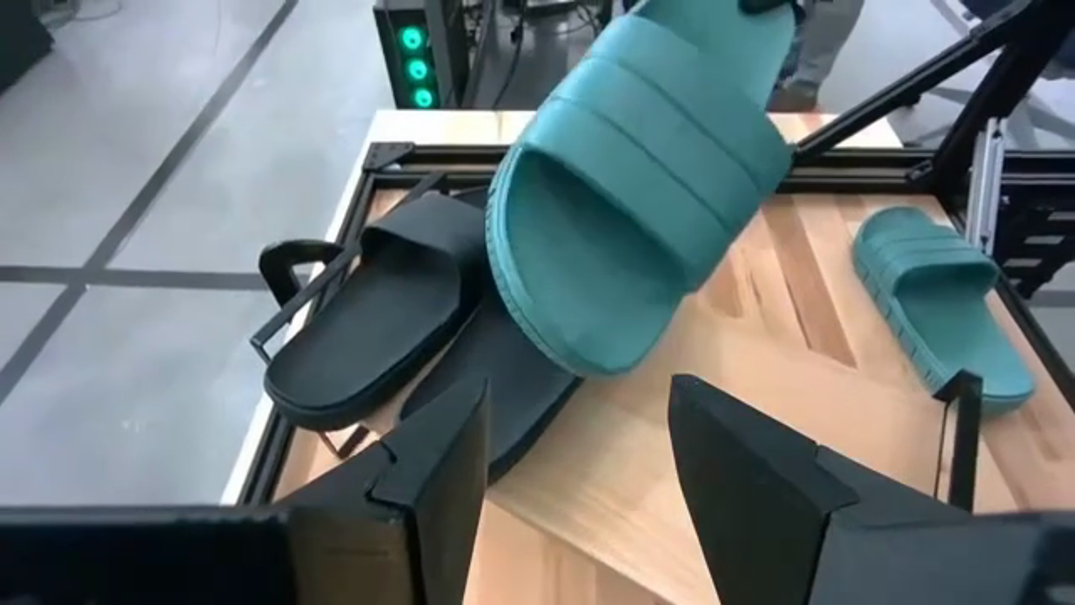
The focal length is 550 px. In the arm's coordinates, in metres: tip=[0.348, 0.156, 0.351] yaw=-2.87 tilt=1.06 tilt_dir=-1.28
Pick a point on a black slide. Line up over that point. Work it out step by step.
Black slide: at (393, 316)
Where the gripper would land: below the picture
Error right in the picture ~ -0.117 m
Error up in the picture ~ 0.178 m
Picture right, in the arm's axes = (cos(yaw), sin(yaw)) = (cos(-2.87), sin(-2.87)) = (-0.963, -0.268)
Picture up, in the arm's axes = (-sin(yaw), cos(yaw)) = (0.268, -0.963)
Move = error right * picture right + error up * picture up = -0.117 * (-0.963, -0.268) + 0.178 * (0.268, -0.963) = (0.160, -0.140) m
Goal = tip + move = (0.348, 0.156) + (0.160, -0.140) = (0.508, 0.016) m
Distance to move = sqrt(0.160**2 + (-0.140)**2) = 0.213 m
Lined up before the move (within 0.02 m)? 0.213 >= 0.02, so no
